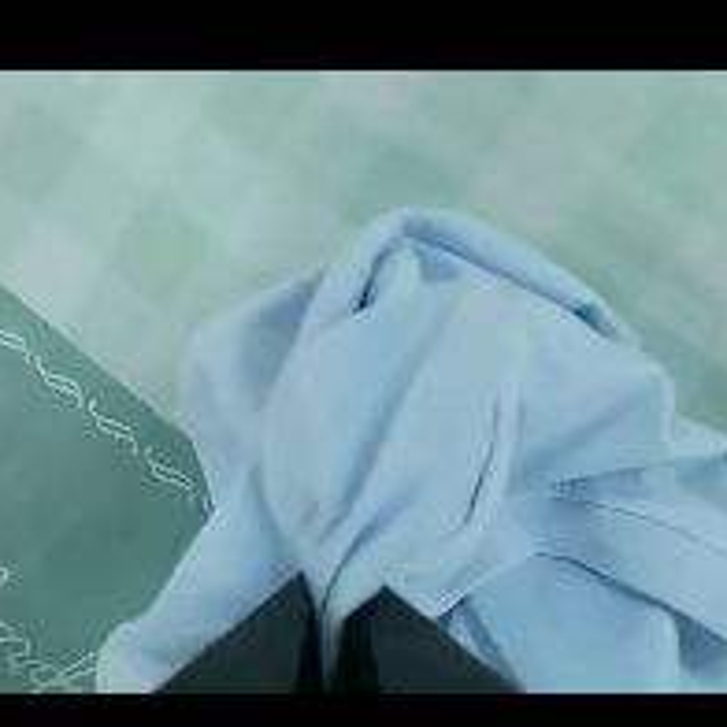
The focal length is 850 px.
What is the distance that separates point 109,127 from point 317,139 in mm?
101

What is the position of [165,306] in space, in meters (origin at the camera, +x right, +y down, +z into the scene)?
(-0.091, -0.027, 0.392)

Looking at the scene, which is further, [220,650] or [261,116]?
[261,116]

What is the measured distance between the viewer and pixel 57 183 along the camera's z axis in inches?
16.00

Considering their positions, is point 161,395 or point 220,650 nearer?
point 220,650

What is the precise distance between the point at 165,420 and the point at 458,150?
0.578ft

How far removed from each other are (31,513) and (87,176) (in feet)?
0.542

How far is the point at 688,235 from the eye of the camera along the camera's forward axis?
0.337m

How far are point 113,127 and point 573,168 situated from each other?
20.8cm

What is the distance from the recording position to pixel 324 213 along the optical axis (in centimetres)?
37.5

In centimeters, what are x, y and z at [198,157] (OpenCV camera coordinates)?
(-7.5, -9.3, 38.9)

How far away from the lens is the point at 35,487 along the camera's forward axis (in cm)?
40.7

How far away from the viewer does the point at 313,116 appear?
14.86 inches

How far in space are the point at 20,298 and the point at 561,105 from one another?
261 millimetres

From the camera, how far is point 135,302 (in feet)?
1.295

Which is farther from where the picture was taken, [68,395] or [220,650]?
[68,395]

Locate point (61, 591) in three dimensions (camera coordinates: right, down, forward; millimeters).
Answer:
(-148, 112, 404)

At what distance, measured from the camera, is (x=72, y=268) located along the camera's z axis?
0.403m

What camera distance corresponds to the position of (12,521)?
41.0cm

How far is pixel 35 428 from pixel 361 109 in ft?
0.702

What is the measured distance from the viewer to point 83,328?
1.315 ft
